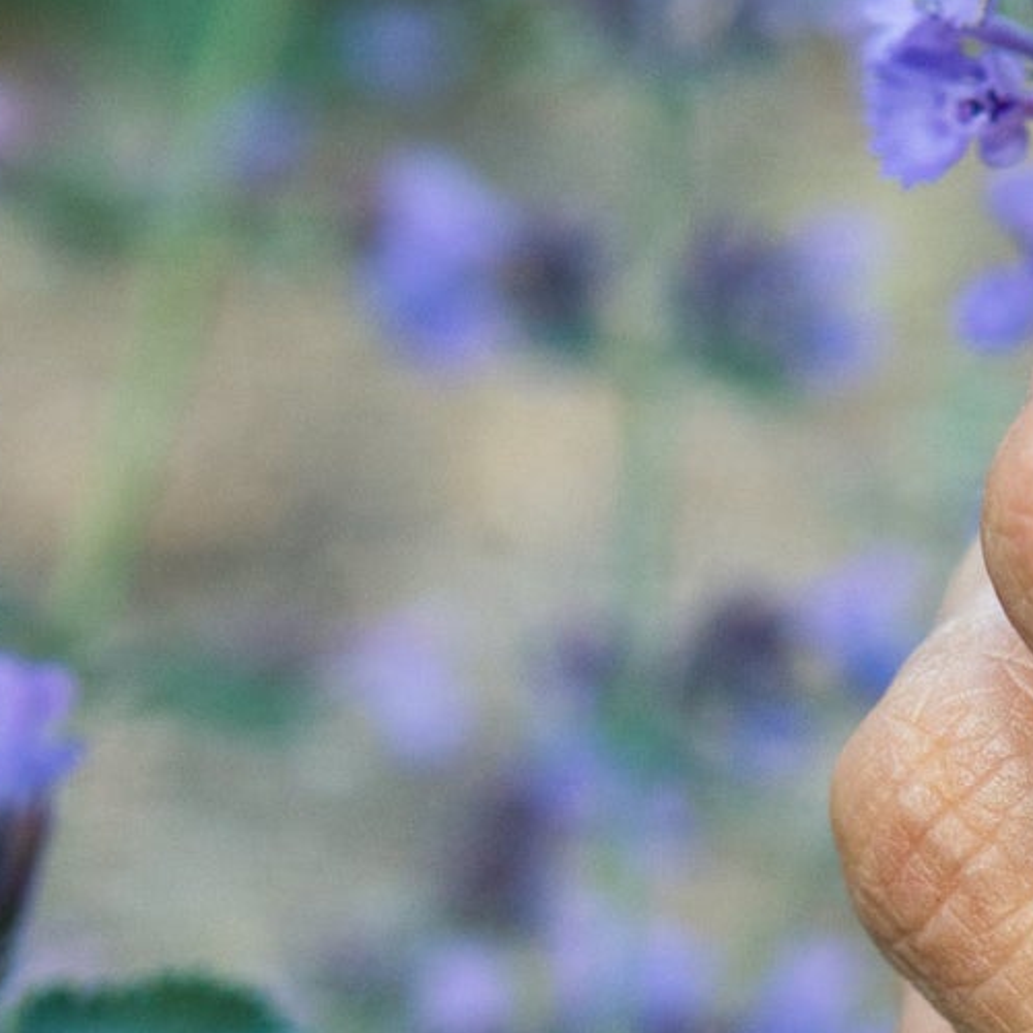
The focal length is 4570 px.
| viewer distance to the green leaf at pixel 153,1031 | 29.7 centimeters |
